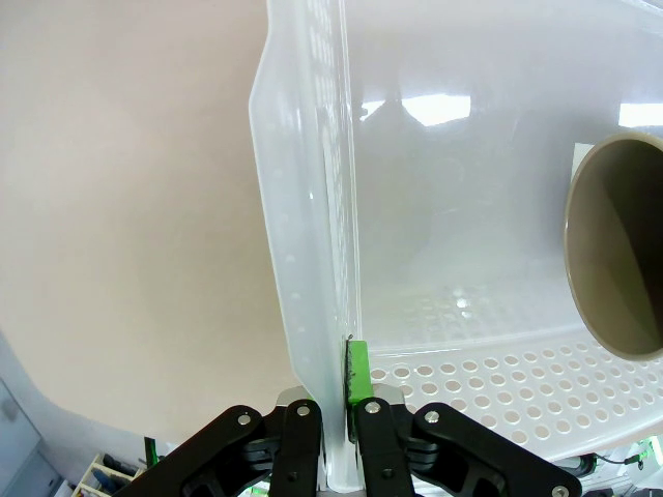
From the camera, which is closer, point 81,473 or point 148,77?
point 148,77

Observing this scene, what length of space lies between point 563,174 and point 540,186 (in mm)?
15

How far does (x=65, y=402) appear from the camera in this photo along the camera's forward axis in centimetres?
35.8

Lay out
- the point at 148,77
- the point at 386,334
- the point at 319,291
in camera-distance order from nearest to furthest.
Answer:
1. the point at 319,291
2. the point at 148,77
3. the point at 386,334

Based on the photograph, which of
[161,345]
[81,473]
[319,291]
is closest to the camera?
[319,291]

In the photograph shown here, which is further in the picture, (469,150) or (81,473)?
(81,473)

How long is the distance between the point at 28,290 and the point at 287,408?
1.069ft

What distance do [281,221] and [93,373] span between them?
34.8 cm

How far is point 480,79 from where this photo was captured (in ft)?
0.511

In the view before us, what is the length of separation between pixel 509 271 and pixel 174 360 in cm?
24.9

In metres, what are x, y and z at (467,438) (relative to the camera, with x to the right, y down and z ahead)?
(0.036, 0.049, 0.086)

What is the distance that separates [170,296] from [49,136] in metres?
0.145

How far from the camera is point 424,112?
0.552 ft

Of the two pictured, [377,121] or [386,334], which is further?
[386,334]

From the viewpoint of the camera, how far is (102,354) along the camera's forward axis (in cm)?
29.0

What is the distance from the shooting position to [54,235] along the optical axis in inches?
9.26

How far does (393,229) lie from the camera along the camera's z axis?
198mm

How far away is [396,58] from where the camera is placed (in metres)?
0.155

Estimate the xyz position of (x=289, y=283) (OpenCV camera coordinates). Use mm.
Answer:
(-9, 6, 80)

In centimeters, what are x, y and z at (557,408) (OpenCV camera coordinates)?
(10.7, 7.3, 14.5)

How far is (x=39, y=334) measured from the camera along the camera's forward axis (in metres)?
0.302

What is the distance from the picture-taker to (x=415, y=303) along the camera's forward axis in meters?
0.216

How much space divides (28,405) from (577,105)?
401.5cm
